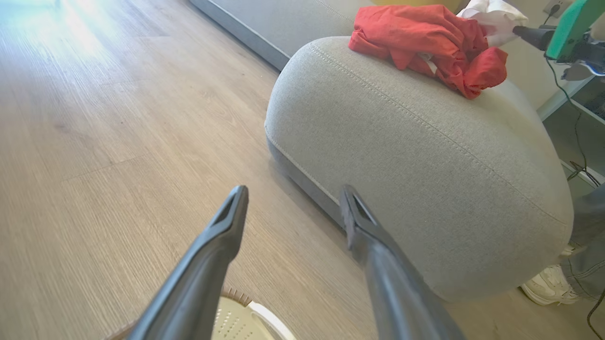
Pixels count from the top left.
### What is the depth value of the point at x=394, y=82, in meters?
about 0.377 meters

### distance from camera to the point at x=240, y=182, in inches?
about 22.7 inches

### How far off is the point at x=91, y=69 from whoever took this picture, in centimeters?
about 66.7 centimeters

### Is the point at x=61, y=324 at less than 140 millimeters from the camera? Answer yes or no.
no

